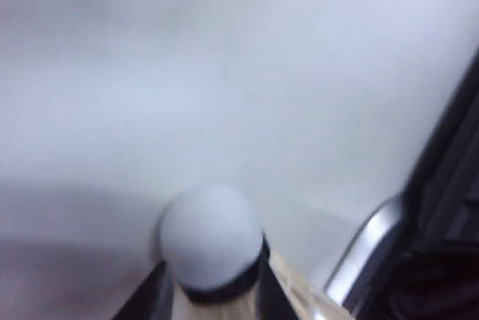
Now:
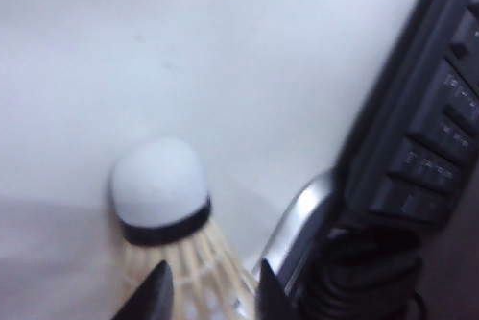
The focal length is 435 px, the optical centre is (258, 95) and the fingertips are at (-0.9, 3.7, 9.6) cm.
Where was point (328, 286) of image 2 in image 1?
[396, 315]
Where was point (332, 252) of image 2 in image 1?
[400, 279]
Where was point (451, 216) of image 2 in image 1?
out of view
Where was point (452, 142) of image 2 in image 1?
out of view
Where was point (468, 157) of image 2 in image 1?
out of view
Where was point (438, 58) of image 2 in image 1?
out of view
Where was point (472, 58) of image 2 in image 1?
out of view
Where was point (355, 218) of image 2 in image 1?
[428, 246]
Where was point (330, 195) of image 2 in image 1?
[401, 220]
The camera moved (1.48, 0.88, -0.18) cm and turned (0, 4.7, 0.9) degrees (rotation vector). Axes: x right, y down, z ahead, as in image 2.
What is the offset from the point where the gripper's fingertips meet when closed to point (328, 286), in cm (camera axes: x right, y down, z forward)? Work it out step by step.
Match in image 1: (396, 315)
Lens distortion: small
Without the rotation = (396, 315) rotated by (0, -4.7, -0.9) degrees = (361, 308)
Disparity in x = 361 - 328 = 33 px
Pixels from centre = 361 - 258 = 103 px
Depth = (focal length * move right - pixels from centre * move ahead) / disparity = (435 * 1.48 - 103 * (-0.18)) / 33 = (643.8 - (-18.54)) / 33 = 662.34 / 33 = 20.1 cm
Right of the camera = (x - centre x) * depth / focal length = (328 - 258) * 20.1 / 435 = 3.2 cm
Down from the camera = (y - centre y) * depth / focal length = (286 - 95) * 20.1 / 435 = 8.8 cm
Offset = (right, down, depth) - fingertips = (3.2, 8.8, 20.1) - (-0.9, 3.7, 9.6) = (4.1, 5.1, 10.5) cm
Between the fingers? no
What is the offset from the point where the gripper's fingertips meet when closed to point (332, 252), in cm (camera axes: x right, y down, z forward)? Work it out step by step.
Match in image 1: (400, 279)
Lens distortion: small
Without the rotation = (400, 279) rotated by (0, -4.7, -0.9) degrees = (364, 273)
Disparity in x = 364 - 332 = 32 px
Pixels from centre = 364 - 258 = 106 px
Depth = (focal length * move right - pixels from centre * move ahead) / disparity = (435 * 1.48 - 106 * (-0.18)) / 32 = (643.8 - (-19.08)) / 32 = 662.88 / 32 = 20.7 cm
Right of the camera = (x - centre x) * depth / focal length = (332 - 258) * 20.7 / 435 = 3.5 cm
Down from the camera = (y - centre y) * depth / focal length = (252 - 95) * 20.7 / 435 = 7.5 cm
Offset = (right, down, depth) - fingertips = (3.5, 7.5, 20.7) - (-0.9, 3.7, 9.6) = (4.4, 3.8, 11.1) cm
Between the fingers? no
